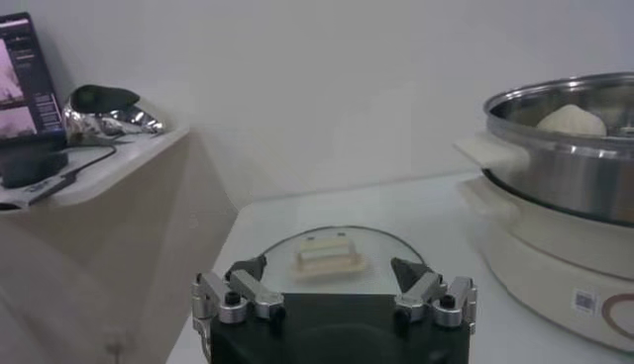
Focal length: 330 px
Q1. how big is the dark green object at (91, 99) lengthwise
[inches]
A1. About 4.9 inches

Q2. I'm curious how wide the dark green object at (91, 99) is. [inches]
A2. About 2.0 inches

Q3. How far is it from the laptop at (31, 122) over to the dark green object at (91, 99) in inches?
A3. About 7.0 inches

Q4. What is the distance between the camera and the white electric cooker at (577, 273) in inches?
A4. About 12.2 inches

